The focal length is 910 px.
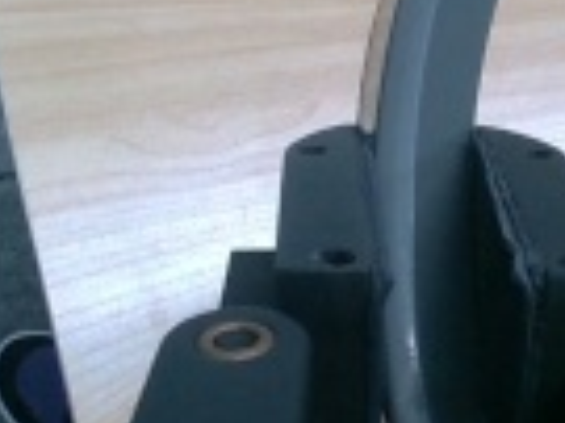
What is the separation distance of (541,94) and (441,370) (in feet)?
0.966

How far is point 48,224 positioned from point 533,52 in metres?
0.205

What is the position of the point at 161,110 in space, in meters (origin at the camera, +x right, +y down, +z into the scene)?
(-0.042, -0.036, 0.330)

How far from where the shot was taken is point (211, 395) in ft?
0.230

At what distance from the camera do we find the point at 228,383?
71 mm

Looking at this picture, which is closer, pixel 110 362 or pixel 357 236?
pixel 357 236

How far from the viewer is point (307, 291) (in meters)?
0.082

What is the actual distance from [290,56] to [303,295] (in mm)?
273

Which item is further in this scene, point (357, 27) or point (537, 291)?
point (357, 27)

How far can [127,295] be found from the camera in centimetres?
30.6

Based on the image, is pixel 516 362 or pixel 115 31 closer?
pixel 516 362

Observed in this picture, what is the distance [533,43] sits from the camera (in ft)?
1.224

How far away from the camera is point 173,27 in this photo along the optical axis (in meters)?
0.342

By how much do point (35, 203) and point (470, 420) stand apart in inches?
9.51

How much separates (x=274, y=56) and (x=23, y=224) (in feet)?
2.144

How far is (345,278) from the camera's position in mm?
82

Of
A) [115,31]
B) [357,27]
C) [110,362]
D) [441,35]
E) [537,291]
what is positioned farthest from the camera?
[357,27]

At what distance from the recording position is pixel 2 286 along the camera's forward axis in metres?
0.920

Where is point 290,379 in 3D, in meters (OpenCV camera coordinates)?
(0.001, 0.013, 0.071)

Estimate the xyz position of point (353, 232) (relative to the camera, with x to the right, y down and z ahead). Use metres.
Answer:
(0.007, 0.002, 0.087)

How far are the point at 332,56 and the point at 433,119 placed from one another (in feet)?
0.833

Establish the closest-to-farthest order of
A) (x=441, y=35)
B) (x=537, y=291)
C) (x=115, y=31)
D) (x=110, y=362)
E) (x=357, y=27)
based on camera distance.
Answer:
(x=537, y=291) → (x=441, y=35) → (x=110, y=362) → (x=115, y=31) → (x=357, y=27)

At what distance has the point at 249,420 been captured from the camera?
67 millimetres
